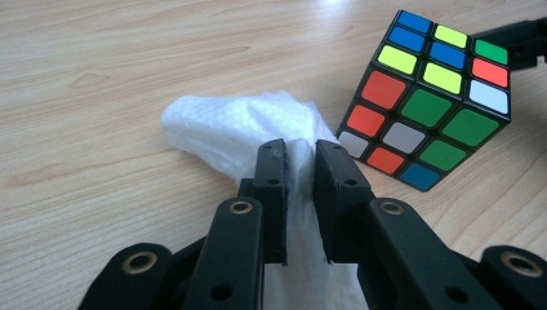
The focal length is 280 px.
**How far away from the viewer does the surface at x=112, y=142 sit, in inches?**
Approximately 5.5 inches

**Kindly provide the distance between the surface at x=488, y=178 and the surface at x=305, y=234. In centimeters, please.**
Approximately 13.0 centimeters

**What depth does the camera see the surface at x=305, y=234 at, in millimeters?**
Approximately 92 millimeters

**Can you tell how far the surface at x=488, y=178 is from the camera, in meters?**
Approximately 0.158 meters

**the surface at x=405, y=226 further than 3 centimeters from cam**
Yes

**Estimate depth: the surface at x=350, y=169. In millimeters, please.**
Approximately 81 millimeters

